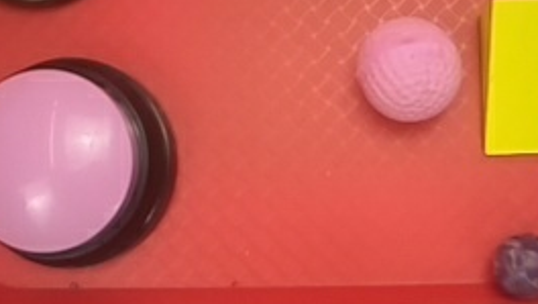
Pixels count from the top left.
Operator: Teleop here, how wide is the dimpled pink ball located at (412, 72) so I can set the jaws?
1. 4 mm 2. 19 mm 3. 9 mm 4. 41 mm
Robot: 4
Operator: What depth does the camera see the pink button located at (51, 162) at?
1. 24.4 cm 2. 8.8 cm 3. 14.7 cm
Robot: 1
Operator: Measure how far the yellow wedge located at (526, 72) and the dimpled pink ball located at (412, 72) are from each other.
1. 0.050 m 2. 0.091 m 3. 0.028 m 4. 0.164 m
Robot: 1
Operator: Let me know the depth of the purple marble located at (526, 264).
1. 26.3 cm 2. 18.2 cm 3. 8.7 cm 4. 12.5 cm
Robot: 1
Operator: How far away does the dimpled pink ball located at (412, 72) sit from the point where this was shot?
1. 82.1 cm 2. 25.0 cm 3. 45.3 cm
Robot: 2
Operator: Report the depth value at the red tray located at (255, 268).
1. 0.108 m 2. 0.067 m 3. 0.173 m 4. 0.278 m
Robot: 4
